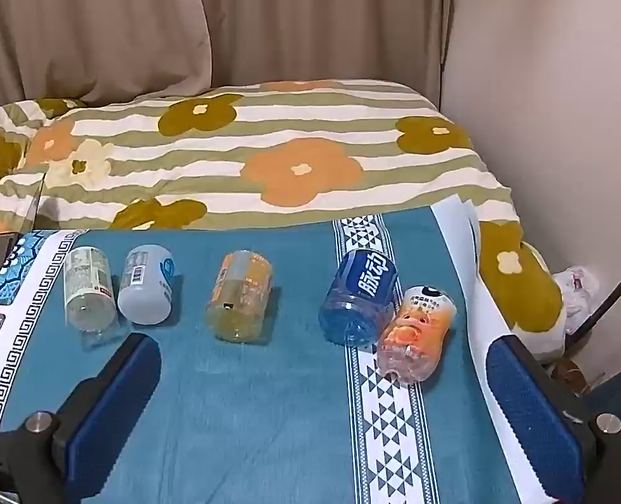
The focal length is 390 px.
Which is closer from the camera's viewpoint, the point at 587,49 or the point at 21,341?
the point at 21,341

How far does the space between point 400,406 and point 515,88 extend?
3.197 ft

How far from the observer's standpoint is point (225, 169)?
0.95 meters

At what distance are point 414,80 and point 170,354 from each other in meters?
1.46

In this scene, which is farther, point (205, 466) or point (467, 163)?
point (467, 163)

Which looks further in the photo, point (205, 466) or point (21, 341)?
point (21, 341)

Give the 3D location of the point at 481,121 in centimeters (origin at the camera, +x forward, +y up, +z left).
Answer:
(114.9, 42.8, -56.8)

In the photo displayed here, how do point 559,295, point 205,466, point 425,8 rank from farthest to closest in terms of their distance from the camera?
point 425,8, point 559,295, point 205,466

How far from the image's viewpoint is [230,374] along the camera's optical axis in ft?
1.23

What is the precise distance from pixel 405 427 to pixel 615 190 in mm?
680

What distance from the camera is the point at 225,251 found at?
1.632ft

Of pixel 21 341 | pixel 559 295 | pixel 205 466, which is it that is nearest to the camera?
pixel 205 466

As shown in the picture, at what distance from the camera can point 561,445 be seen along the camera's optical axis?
65 millimetres

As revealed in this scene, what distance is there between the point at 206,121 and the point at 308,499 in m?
1.07

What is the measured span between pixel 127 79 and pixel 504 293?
149.6 centimetres

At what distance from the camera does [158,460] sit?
30.5 cm

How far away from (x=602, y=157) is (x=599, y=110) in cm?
10.3

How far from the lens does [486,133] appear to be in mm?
1123

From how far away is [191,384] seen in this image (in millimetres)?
365

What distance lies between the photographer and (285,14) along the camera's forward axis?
4.142 ft

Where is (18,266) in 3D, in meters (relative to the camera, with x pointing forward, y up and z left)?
(0.479, -0.031, 0.453)

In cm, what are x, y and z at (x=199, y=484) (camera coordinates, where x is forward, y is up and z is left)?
(29.2, -20.7, 9.8)

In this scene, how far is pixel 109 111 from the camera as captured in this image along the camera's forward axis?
1191 millimetres
